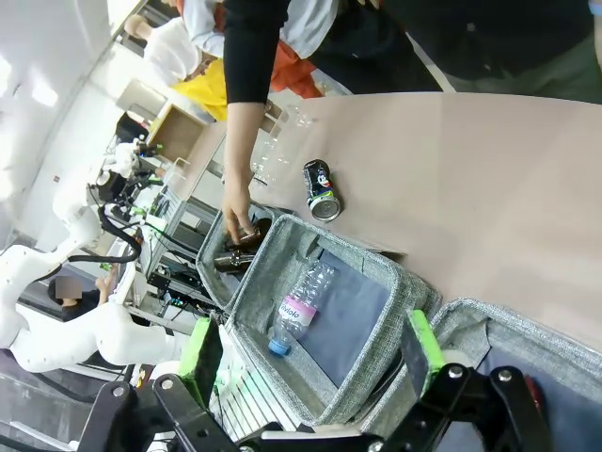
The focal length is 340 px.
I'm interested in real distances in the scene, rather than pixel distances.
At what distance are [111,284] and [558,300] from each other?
112.81 inches

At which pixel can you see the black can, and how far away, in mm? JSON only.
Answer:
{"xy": [323, 188], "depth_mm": 637}

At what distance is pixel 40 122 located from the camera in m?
3.22

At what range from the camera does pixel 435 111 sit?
555mm

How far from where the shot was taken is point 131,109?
4351 millimetres

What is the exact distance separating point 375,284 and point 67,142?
16.776 ft

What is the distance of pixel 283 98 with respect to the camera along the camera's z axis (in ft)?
7.91

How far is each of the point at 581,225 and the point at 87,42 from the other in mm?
4742

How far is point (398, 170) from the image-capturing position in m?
0.57

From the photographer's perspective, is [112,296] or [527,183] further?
[112,296]

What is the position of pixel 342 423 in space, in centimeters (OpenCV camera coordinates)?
(5.1, 23.8, 38.3)

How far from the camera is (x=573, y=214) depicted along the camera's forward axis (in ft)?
1.01

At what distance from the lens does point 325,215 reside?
63.5 centimetres

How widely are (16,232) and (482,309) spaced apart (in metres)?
5.71

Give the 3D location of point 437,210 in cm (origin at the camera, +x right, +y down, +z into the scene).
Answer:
(19.8, -3.4, 47.0)

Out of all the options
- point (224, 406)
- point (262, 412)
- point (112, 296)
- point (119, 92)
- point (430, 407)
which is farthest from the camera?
point (119, 92)

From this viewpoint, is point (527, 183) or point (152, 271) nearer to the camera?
point (527, 183)

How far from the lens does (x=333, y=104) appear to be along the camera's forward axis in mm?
848
